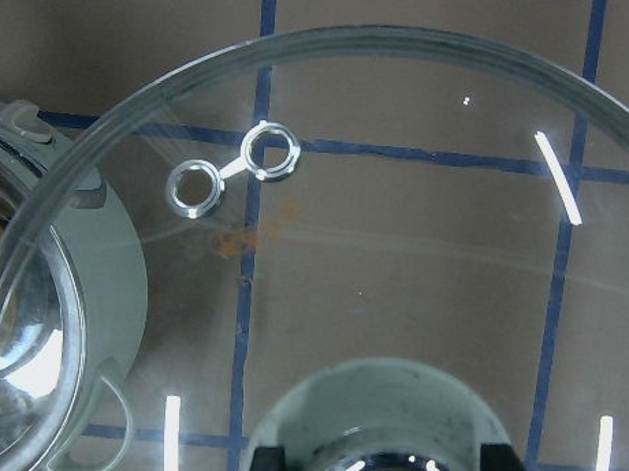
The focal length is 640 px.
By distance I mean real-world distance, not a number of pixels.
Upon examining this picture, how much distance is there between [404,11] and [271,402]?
310 millimetres

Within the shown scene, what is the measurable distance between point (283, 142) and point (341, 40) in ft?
0.945

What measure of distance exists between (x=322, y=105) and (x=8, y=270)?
0.313 meters

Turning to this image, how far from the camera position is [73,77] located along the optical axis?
0.470m

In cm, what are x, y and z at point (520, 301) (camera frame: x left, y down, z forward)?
(-15.9, 5.1, 48.6)

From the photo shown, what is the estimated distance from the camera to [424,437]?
0.140m

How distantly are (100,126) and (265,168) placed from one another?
281 mm

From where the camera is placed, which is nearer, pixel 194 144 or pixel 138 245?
pixel 138 245

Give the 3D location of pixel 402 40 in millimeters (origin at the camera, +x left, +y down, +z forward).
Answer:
(-25, -56, 182)

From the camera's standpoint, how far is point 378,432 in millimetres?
141

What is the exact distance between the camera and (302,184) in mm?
475

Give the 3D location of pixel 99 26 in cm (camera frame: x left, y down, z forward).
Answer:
(15.4, -15.0, 46.5)

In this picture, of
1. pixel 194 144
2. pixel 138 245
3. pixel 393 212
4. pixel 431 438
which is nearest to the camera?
pixel 431 438

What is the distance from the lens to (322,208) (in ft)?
1.570

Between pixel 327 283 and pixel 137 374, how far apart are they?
0.497 feet

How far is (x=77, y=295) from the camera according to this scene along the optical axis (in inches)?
13.86

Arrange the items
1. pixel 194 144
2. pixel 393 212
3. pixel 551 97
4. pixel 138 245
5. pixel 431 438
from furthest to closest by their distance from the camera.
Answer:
pixel 393 212 → pixel 194 144 → pixel 138 245 → pixel 551 97 → pixel 431 438

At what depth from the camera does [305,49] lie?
18.3 centimetres

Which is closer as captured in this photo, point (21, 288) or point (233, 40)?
point (21, 288)

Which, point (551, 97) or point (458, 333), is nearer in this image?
point (551, 97)

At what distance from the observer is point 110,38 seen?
466 millimetres

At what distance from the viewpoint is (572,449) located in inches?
19.74

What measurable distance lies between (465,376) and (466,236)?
11.1cm
